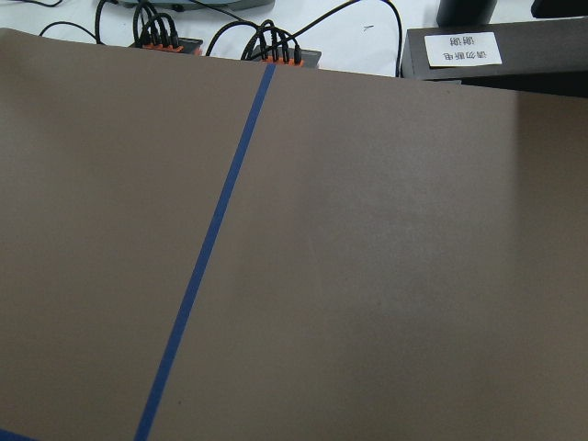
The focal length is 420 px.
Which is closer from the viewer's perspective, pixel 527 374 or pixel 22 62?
pixel 527 374

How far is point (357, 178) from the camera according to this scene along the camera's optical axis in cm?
39.4

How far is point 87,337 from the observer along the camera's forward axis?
1.163 feet

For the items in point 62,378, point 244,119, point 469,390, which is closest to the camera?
point 469,390

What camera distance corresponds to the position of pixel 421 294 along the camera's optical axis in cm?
34.4

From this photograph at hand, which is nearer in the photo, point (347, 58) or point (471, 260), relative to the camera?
point (471, 260)

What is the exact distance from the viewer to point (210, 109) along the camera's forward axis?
0.44 m

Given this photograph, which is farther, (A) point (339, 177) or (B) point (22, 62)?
(B) point (22, 62)

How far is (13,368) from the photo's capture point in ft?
1.15

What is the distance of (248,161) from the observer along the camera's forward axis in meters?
0.41

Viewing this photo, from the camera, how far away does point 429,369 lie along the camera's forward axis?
32.1 cm

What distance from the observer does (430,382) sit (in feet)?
1.04

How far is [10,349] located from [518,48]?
590 millimetres

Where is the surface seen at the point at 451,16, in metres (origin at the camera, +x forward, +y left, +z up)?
(0.560, -0.207, 0.268)

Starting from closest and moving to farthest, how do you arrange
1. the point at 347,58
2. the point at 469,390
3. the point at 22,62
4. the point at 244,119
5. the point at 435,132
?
the point at 469,390, the point at 435,132, the point at 244,119, the point at 22,62, the point at 347,58

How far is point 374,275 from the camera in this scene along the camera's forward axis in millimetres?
354

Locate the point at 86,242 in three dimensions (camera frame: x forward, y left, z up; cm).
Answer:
(39.2, 19.2, -2.1)

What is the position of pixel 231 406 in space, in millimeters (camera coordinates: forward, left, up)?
(322, 48, -142)

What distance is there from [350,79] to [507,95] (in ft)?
0.51

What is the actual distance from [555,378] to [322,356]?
0.560 feet

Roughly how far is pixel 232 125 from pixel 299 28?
0.918ft

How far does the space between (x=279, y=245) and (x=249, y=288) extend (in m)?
0.04

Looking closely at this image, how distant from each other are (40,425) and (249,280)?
0.20 meters
